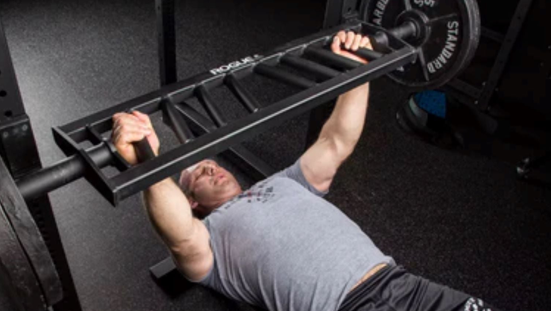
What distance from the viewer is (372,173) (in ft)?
8.13

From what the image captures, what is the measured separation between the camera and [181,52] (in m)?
3.44

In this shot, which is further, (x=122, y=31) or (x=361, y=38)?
(x=122, y=31)

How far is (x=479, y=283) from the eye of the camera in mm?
1942

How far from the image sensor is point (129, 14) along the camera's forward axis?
12.7 ft

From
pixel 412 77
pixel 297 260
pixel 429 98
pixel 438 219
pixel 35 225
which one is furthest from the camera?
pixel 429 98

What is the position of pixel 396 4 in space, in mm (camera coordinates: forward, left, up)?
(1749, -417, 519)

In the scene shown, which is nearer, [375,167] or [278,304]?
[278,304]

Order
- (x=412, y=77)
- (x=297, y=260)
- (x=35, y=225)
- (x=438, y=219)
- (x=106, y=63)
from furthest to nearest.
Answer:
(x=106, y=63), (x=438, y=219), (x=412, y=77), (x=297, y=260), (x=35, y=225)

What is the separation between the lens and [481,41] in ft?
9.12

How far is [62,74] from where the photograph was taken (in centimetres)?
309

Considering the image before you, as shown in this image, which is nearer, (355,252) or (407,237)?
(355,252)

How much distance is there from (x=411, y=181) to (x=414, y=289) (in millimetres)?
1094

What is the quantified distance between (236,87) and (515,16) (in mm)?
1804

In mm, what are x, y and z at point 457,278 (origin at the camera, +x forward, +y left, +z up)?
(1955, -708, -477)

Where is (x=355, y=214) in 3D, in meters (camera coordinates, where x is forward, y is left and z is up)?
(2.22, -0.35, -0.26)

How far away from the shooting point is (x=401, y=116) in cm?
286

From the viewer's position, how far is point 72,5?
3.93 meters

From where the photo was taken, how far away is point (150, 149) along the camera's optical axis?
1030 mm

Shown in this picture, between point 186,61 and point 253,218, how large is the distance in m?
2.14

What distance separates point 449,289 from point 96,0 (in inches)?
143

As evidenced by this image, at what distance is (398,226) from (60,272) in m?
1.40

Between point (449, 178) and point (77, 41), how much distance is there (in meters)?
2.61
